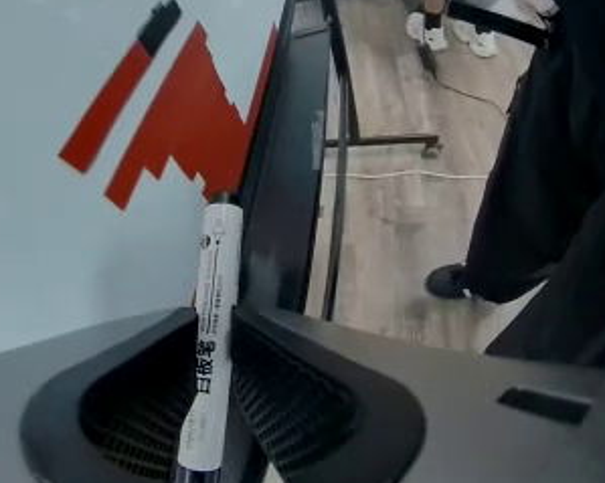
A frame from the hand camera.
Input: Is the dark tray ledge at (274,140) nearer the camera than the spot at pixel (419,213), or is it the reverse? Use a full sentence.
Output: When the dark tray ledge at (274,140) and the spot at pixel (419,213) are compared by distance to the camera, the closer is the dark tray ledge at (274,140).
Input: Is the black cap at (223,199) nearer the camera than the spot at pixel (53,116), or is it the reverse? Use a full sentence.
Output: When the black cap at (223,199) and the spot at pixel (53,116) are compared by distance to the camera, the closer is the spot at pixel (53,116).
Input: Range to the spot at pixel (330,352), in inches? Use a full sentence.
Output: From where the picture was taken, the spot at pixel (330,352) is about 3.4 in away.
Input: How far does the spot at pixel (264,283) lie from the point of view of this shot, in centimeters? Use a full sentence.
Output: In this image, the depth of the spot at pixel (264,283) is roughly 16.0 cm.
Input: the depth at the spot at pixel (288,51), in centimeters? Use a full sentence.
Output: The spot at pixel (288,51) is at a depth of 23.7 cm.
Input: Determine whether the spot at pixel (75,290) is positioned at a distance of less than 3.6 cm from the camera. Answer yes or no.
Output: no
